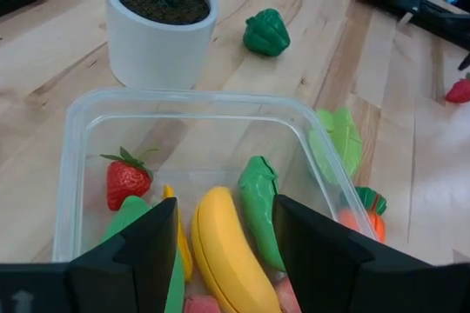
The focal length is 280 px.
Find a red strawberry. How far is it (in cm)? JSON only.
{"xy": [460, 94], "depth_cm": 38.2}
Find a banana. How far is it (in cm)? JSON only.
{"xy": [236, 279], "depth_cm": 16.2}
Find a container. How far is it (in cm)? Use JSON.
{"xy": [209, 129], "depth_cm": 20.9}
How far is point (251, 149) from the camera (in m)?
0.248
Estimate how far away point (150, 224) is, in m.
0.079
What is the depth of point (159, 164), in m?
0.231
